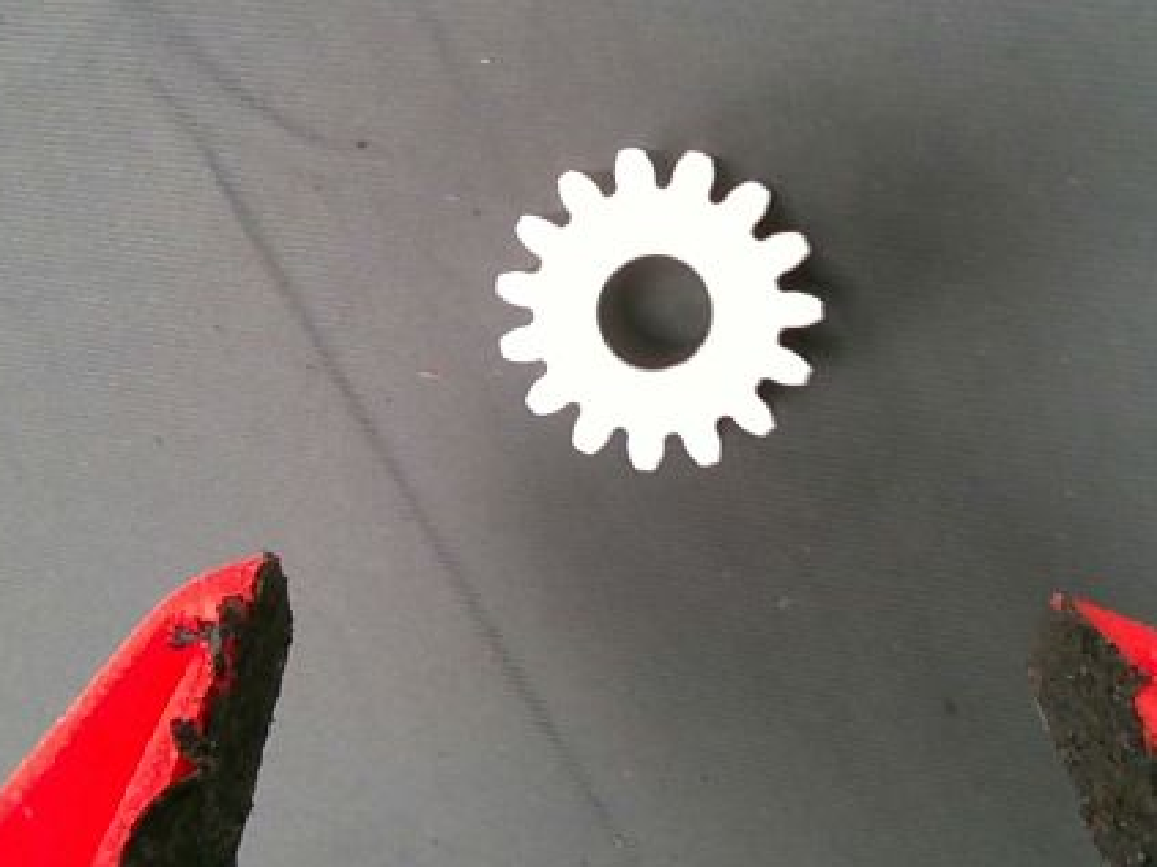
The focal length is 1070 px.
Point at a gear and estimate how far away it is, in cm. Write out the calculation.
Location: (635, 222)
Endpoints: (533, 314), (820, 299)
Size in pixels = sqrt((820 - 533)**2 + (314 - 299)**2) = 287 px
Physical size ~ 3.6 cm
Depth = focal length * physical size / size in pixels = 1070 * 3.6 / 287 = 13.4 cm
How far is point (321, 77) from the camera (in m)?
0.16
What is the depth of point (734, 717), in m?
0.17
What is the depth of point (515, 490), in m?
0.17
